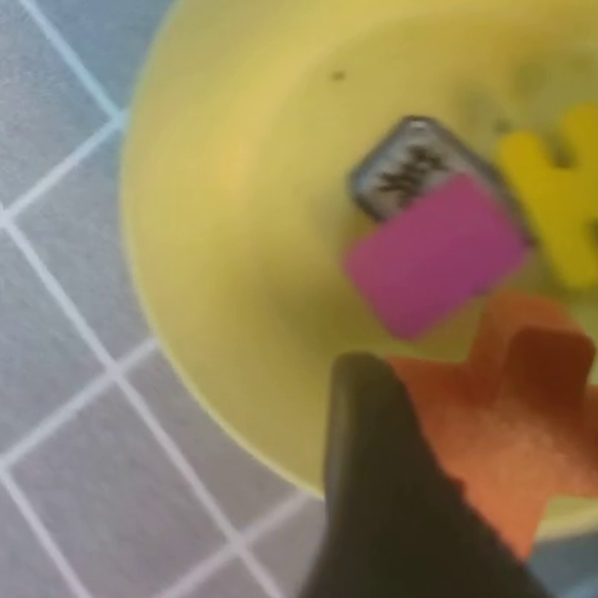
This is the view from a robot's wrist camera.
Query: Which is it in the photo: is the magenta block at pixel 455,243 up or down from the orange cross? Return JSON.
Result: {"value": "up"}
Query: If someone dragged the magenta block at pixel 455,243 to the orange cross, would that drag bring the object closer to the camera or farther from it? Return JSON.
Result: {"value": "closer"}
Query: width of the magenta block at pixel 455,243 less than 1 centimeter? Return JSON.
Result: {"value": false}
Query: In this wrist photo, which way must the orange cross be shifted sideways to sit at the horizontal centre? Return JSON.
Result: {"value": "left"}
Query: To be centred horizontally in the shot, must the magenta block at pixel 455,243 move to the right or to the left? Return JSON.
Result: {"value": "left"}
